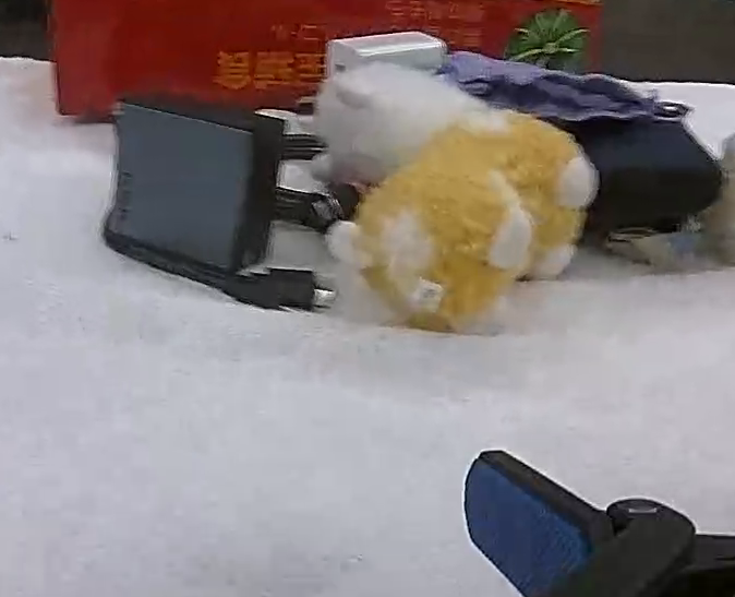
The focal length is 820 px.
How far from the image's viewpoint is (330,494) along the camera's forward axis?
203mm

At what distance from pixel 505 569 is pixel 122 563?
0.091 meters

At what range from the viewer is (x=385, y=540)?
0.629 feet

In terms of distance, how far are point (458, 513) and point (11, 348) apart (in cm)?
14.4

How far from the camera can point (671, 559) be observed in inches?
3.45

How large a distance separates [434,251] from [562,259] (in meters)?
0.072

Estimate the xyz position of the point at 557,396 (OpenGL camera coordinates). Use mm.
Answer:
(59, -30, -247)

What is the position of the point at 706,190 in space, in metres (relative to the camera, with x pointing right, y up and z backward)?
(0.139, 0.041, -0.309)

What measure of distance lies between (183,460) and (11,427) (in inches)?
1.95

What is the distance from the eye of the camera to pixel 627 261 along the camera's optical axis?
0.328 m

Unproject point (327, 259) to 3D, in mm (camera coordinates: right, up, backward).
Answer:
(-15, 15, -304)

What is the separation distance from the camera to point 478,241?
244mm

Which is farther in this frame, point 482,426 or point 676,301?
point 676,301

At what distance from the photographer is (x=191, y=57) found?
40.0cm

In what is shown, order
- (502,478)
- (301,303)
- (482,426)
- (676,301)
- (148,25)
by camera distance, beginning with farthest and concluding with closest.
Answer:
1. (148,25)
2. (676,301)
3. (301,303)
4. (482,426)
5. (502,478)

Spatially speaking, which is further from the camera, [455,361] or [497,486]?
[455,361]

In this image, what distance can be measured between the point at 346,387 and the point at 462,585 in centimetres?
7.7

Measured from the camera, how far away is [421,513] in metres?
0.200

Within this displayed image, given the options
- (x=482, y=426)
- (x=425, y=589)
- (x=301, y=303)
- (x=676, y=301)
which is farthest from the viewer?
(x=676, y=301)

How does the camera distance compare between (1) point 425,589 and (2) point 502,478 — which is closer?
(2) point 502,478

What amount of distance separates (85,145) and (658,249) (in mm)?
270

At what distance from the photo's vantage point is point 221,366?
242 mm

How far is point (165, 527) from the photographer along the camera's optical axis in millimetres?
186
